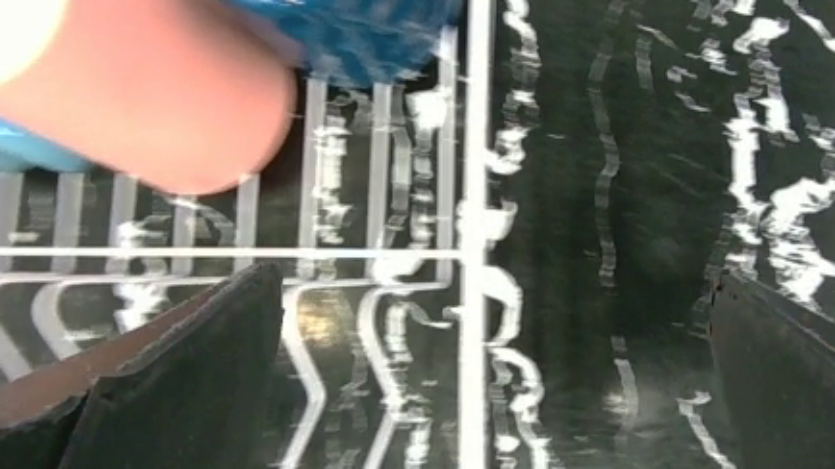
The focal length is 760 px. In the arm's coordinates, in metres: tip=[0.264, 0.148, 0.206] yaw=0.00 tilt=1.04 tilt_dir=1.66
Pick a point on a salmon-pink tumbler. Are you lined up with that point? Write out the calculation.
Salmon-pink tumbler: pixel (10, 10)
Where the gripper would land, going straight down: (558, 303)
Offset right in the picture: about -0.143 m
Offset up in the picture: about 0.081 m
Picture right, in the arm's axes = (cos(yaw), sin(yaw)) = (cos(0.00), sin(0.00)) = (1.000, 0.000)
Picture up, in the arm's axes = (-sin(yaw), cos(yaw)) = (0.000, 1.000)
Move = offset right * picture right + offset up * picture up = -0.143 * (1.000, 0.000) + 0.081 * (0.000, 1.000) = (-0.143, 0.081) m
Goal = tip + move = (0.264, 0.148) + (-0.143, 0.081) = (0.121, 0.229) m
Length of the move = sqrt((-0.143)^2 + 0.081^2) = 0.164 m
Lined up (within 0.02 m)? 0.164 >= 0.02, so no
